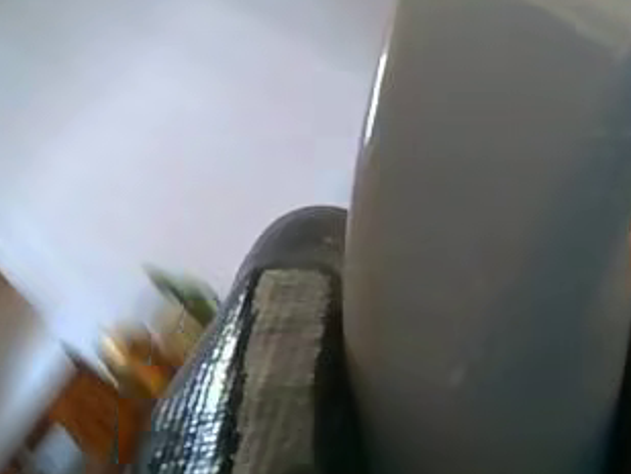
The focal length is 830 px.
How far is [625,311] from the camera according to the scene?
59 millimetres

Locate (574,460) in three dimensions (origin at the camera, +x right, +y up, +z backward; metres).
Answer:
(0.019, -0.017, -0.062)

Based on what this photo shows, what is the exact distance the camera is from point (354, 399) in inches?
2.51

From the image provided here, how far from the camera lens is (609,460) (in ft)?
0.208

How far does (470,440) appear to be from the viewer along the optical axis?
6.1cm

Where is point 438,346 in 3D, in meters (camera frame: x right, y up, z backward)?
(0.009, -0.008, -0.059)

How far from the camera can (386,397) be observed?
0.203 feet

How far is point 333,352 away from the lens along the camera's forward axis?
0.063 meters

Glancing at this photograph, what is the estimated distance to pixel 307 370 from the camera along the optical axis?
6.1 centimetres

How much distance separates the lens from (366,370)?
6.2 centimetres

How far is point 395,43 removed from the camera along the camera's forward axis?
6.2cm
